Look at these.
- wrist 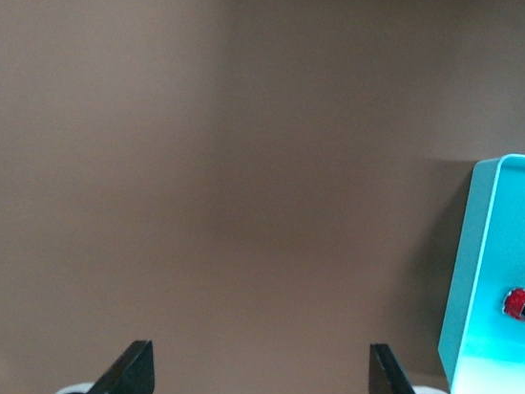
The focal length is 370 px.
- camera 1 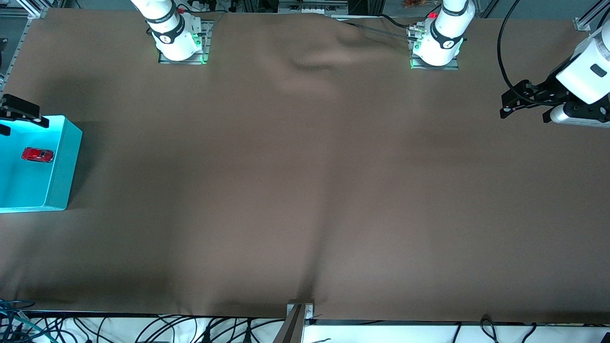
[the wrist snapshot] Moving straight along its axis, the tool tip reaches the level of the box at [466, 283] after 30.1 cm.
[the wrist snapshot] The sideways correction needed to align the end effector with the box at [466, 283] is 24.2 cm to the right.
